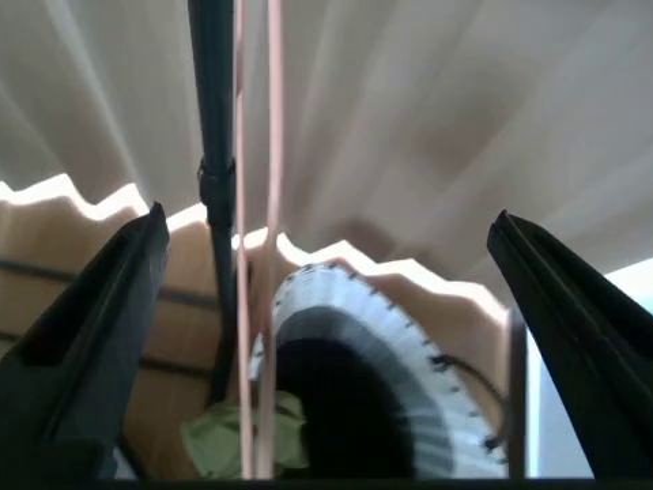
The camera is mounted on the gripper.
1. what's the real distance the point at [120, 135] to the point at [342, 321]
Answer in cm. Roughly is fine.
53
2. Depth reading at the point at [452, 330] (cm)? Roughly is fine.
116
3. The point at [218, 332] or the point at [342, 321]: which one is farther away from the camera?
point at [218, 332]
